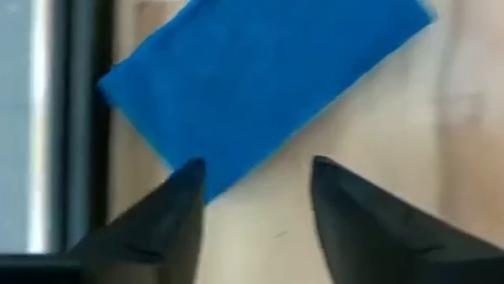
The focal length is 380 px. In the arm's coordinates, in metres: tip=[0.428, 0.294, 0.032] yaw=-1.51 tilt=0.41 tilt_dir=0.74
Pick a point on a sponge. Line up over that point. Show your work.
Sponge: at (267, 40)
Where the gripper would land: (269, 161)
Gap right in the image ≈ 0.000 m
Gap up in the image ≈ 0.039 m
Image right, in the arm's axes = (cos(yaw), sin(yaw)) = (cos(-1.51), sin(-1.51)) = (0.061, -0.998)
Image up, in the arm's axes = (-sin(yaw), cos(yaw)) = (0.998, 0.061)
Move = gap right × image right + gap up × image up = 0.000 × (0.061, -0.998) + 0.039 × (0.998, 0.061) = (0.039, 0.002) m
Target = tip + move = (0.428, 0.294) + (0.039, 0.002) = (0.467, 0.296) m
Length of the move = √(0.039² + 0.002²) = 0.039 m
Lined up already (within 0.02 m)? 0.039 ≥ 0.02, so no
